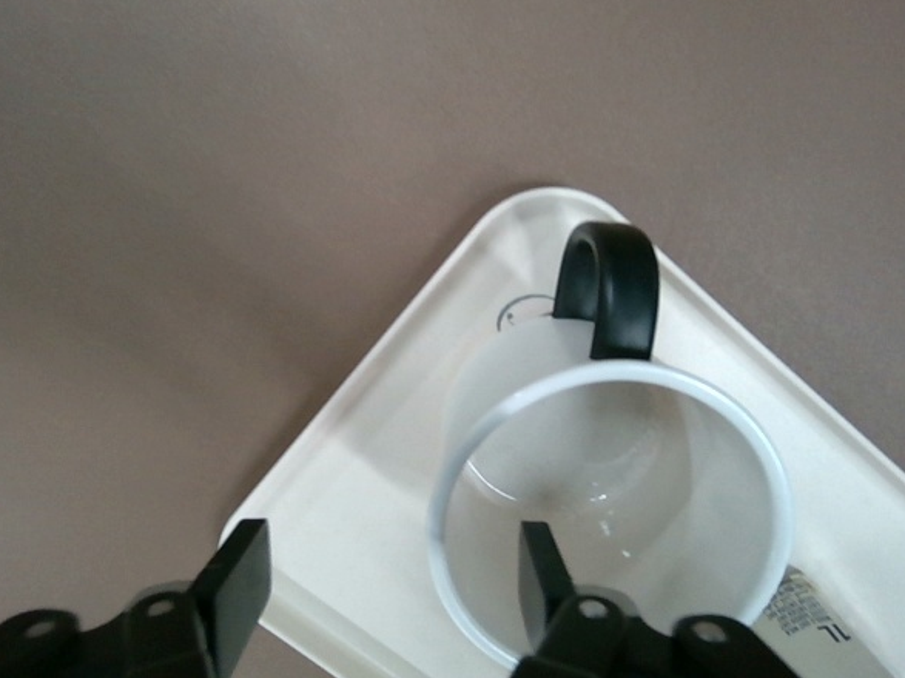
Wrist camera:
The correct sideways move for the gripper to avoid the black handle is to the left.
toward the black handle, the camera-relative depth direction for the tray at [344, 496]: closer
from the camera's view, the black handle is, relative to the tray at [344, 496], on the right.
To be in the horizontal centre of the wrist-camera image, the cup would need to be nudged to the left.
Along the camera's depth axis, the cup relative to the black handle is farther.
